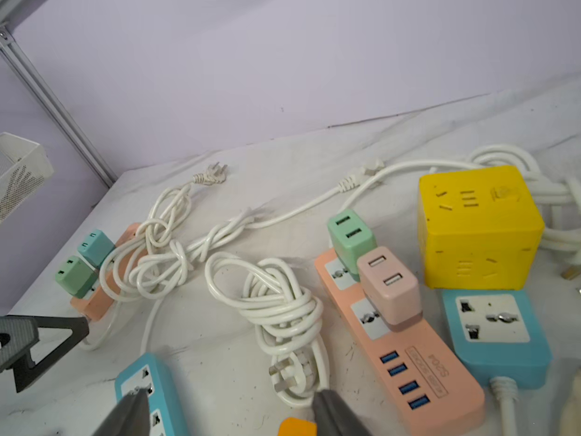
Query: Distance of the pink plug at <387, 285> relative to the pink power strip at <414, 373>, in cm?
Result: about 6 cm
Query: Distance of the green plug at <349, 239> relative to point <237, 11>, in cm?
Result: about 37 cm
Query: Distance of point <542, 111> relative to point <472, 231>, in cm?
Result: about 28 cm
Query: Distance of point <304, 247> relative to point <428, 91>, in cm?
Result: about 27 cm
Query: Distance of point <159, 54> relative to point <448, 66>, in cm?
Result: about 44 cm
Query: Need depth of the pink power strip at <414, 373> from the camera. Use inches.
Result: about 9 in
